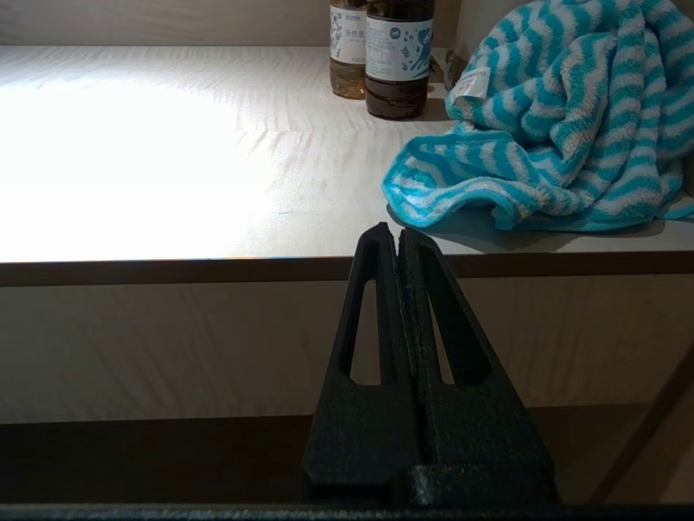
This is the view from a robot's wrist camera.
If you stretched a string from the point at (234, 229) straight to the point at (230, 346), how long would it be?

8.5 cm

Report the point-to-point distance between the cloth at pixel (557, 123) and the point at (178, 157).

30.2 cm

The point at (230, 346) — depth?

33.7 cm

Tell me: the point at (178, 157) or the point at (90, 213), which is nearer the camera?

the point at (90, 213)

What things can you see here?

Two bottles, a striped cloth, a pale surface, black gripper fingers

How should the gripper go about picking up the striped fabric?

Pinch a raised fold and lift

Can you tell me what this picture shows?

A black gripper with its fingers together points toward a pale, brightly lit surface holding two labeled bottles and a crumpled blue-and-white striped cloth.

